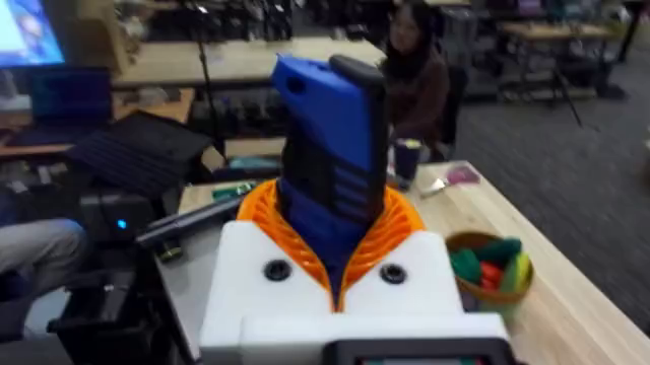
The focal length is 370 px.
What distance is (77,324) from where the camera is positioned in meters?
0.357

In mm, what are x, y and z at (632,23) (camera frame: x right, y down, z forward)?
(3341, -1699, 4088)

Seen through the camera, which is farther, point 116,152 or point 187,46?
point 187,46

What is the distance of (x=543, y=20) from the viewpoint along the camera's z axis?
13.755 feet

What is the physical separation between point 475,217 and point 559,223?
5.285ft

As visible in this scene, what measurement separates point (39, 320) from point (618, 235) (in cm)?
250.8

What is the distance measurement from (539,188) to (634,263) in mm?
688

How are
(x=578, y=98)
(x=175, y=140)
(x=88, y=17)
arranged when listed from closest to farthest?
(x=175, y=140) → (x=88, y=17) → (x=578, y=98)

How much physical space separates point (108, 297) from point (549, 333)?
619mm

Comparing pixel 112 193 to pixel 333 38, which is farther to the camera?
pixel 333 38

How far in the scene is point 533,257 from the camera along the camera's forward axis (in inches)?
28.65

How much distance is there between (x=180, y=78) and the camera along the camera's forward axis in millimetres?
2496

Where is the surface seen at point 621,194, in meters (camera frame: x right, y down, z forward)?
(1.865, 0.108, 2.368)

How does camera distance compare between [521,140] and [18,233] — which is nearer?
[18,233]

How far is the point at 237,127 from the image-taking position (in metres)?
2.363

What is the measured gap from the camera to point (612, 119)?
11.273ft

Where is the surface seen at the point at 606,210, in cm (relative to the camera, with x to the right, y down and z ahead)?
(166.3, 19.9, 221.9)

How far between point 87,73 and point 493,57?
409.8 cm

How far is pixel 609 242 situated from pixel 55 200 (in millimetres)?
3014

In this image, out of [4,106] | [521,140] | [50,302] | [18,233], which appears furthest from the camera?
[521,140]

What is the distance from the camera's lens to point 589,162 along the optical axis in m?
2.719

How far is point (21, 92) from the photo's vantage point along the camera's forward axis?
6.290 feet

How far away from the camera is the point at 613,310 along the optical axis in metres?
0.616
